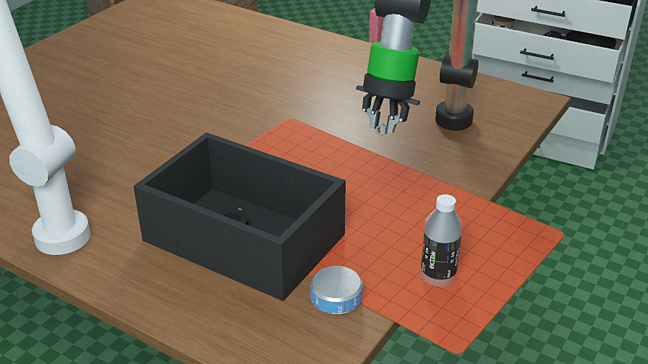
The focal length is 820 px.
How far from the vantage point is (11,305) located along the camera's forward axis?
2630 mm

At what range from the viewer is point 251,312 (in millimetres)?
1315

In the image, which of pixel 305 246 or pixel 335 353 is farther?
pixel 305 246

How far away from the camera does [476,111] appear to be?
1.827 meters

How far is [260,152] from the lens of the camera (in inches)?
57.96

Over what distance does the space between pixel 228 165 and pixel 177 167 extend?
103 mm

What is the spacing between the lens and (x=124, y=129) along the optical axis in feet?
5.795

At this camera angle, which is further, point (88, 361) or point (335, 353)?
point (88, 361)

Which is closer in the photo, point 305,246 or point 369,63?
point 369,63

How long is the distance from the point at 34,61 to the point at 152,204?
84.1 centimetres

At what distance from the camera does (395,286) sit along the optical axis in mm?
1362

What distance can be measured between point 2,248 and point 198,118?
528 mm

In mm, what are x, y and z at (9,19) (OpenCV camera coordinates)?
(-470, -242, 1224)

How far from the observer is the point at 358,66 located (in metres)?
2.004

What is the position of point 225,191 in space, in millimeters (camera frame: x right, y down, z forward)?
(-189, 19, 1567)

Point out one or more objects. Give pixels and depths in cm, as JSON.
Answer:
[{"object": "can", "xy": [336, 289], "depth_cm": 130.4}, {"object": "bottle", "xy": [441, 243], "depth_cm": 130.8}]

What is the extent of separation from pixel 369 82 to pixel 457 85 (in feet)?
1.814

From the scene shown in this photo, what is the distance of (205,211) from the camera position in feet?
4.365
